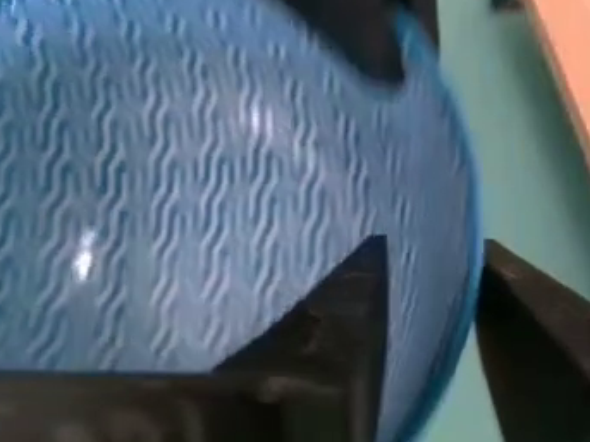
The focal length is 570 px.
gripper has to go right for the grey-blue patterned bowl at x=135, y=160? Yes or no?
No
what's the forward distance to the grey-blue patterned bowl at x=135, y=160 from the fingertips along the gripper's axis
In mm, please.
40 mm
